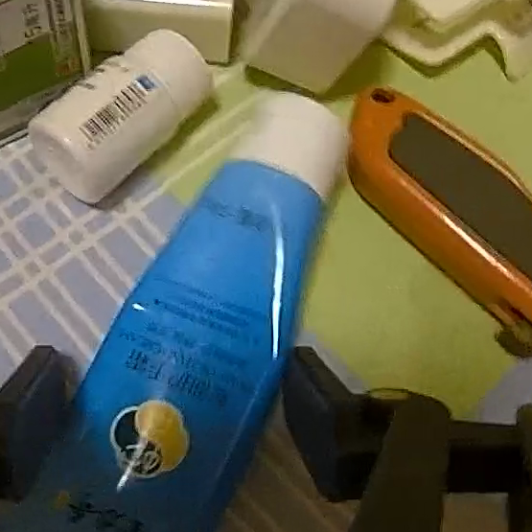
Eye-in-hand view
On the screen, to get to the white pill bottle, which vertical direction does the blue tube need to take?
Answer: up
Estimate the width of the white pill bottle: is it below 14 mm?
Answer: No
